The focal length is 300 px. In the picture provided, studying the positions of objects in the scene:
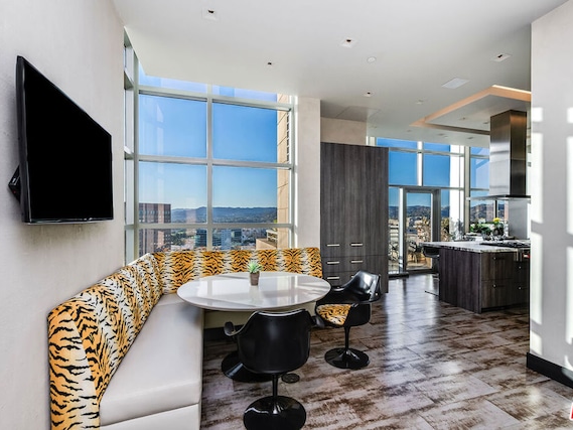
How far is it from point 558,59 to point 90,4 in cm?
369

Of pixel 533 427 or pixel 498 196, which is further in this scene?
pixel 498 196

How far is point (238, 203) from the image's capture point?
4687 mm

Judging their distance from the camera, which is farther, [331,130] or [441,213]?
[441,213]

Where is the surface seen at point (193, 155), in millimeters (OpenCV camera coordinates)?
(-1361, -878, 4481)

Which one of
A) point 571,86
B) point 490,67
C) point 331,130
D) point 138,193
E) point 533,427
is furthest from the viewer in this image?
point 331,130

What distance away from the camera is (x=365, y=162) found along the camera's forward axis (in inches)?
200

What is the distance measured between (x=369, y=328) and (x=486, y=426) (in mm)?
1841

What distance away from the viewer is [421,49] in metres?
3.20

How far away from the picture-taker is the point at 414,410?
2.16 m

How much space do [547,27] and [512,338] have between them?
3.22m

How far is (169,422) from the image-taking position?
1.70 meters

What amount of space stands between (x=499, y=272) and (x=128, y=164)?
5.57 m

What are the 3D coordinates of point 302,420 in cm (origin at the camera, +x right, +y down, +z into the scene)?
(11, 141, 206)

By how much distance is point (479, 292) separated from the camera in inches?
170

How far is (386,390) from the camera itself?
2.42m

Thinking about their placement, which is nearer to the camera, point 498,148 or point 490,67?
point 490,67

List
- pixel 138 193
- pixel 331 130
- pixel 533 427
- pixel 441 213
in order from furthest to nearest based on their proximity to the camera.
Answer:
pixel 441 213, pixel 331 130, pixel 138 193, pixel 533 427

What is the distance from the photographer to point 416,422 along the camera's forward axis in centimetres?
203

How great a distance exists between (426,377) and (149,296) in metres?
2.64

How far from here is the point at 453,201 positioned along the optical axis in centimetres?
774

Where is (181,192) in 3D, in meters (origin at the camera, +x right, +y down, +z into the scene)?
(-1.52, -0.32, 4.44)

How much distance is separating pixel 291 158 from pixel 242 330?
3.37 meters
